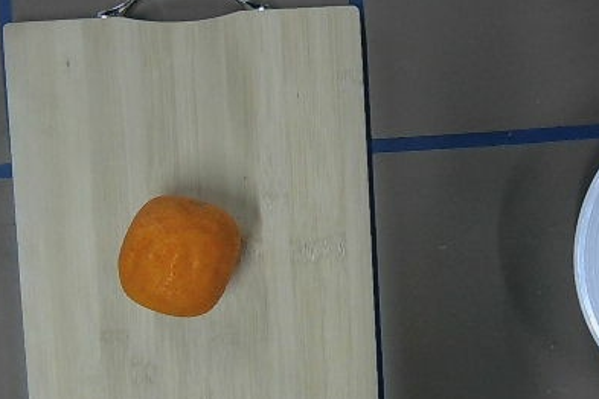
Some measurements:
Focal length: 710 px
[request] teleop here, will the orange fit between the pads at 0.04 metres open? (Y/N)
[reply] N.
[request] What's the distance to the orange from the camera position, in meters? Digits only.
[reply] 0.437
